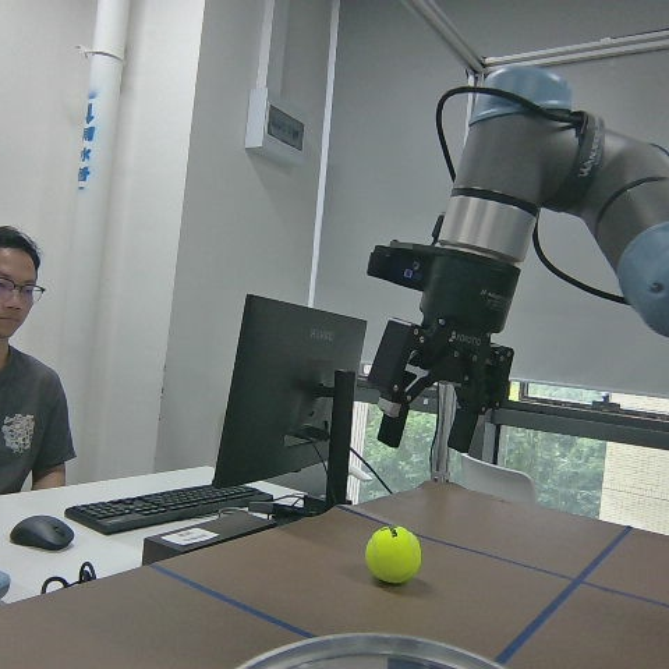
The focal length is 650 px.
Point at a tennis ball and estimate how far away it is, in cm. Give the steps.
Pixel: (392, 549)
Endpoints: (393, 527), (393, 583)
Size in the image = 583 - 527 = 56 px
True size ≈ 6.4 cm
Distance = focal length · true size / size in the image = 650 · 6.4 / 56 = 74.3 cm
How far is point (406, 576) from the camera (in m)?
0.772
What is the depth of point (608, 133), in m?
0.521
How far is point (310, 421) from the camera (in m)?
1.263
